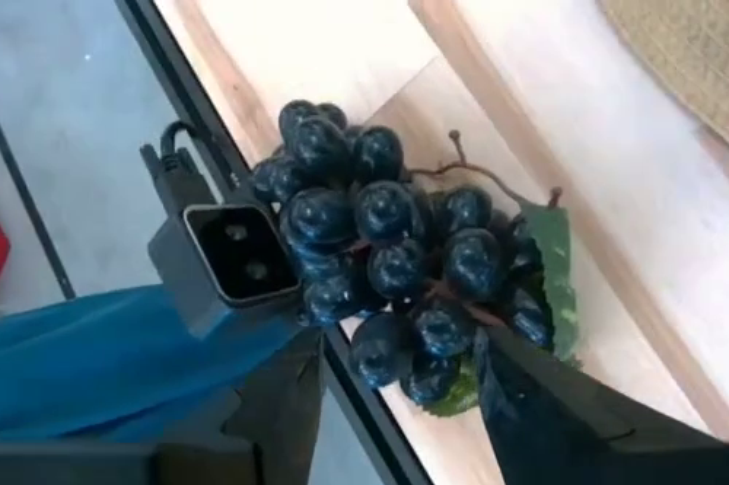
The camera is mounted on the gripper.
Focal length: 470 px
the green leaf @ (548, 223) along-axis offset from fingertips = 3.8 centimeters
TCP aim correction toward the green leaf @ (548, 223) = 4.6 centimeters right, 1.9 centimeters up
